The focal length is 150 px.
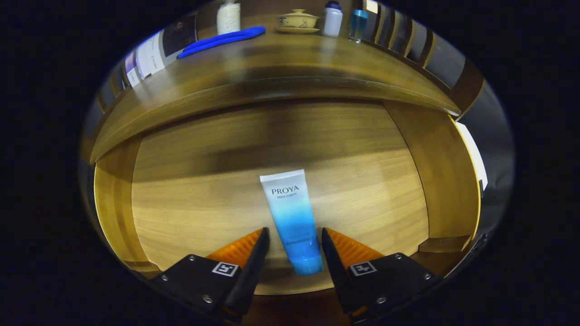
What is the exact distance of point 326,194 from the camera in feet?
0.551

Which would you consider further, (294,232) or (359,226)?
(359,226)

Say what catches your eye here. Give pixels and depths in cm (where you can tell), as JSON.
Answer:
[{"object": "wooden drawer", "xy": [190, 203], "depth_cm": 15.9}, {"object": "white-to-blue plastic tube", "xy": [292, 217], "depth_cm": 13.9}, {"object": "worktop", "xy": [272, 68]}]

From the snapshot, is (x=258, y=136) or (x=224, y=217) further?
(x=258, y=136)

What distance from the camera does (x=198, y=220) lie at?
15.2 centimetres

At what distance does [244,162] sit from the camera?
179mm

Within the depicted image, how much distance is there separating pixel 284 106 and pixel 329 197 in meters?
0.162

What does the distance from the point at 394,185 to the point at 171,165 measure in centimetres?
33.7

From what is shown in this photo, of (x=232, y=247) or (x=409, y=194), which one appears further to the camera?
(x=409, y=194)

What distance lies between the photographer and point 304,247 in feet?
0.426

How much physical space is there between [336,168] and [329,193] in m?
0.036

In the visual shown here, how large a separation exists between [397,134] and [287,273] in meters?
0.285

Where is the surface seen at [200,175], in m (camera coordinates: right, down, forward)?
(-0.128, 0.010, 0.173)

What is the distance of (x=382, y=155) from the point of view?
0.620 feet

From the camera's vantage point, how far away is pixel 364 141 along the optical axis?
0.639 ft

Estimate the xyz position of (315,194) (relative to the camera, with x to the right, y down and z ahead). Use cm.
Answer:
(2.4, 3.4, 16.8)

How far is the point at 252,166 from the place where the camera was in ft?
0.582

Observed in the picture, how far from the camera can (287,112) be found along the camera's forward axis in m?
0.203
